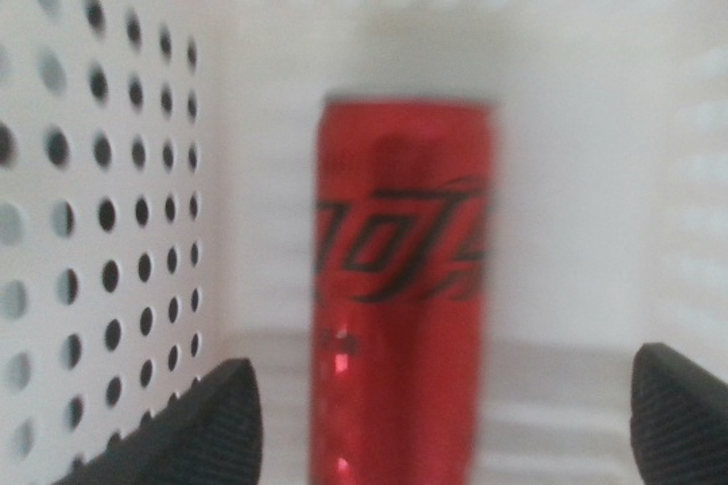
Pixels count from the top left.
To switch this shot from landscape to portrait, suppose you rotate it a quarter turn to the right, clockwise. Would the dustbin at x=81, y=202 then sit above or below the red cola can at x=398, y=291? Answer: Above
If a vertical line swept across the image from left to right, which would it hit last: the dustbin at x=81, y=202 or the red cola can at x=398, y=291? Answer: The red cola can
